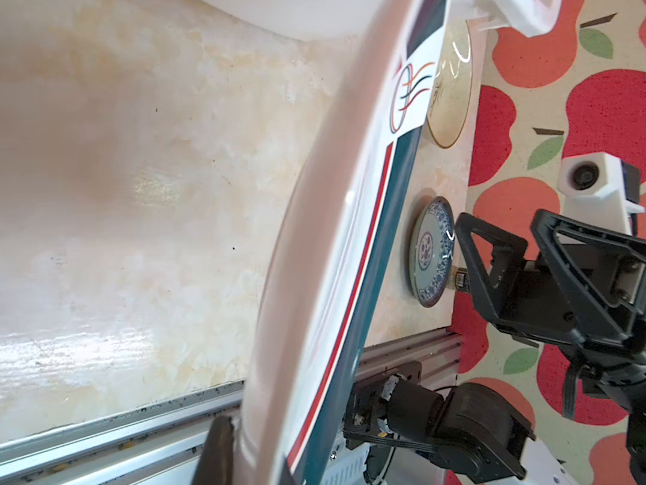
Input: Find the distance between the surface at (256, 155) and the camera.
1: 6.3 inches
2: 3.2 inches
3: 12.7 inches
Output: 3
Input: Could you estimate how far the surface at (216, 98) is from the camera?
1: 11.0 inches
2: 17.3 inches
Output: 1
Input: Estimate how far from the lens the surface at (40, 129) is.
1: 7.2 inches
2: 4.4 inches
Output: 1
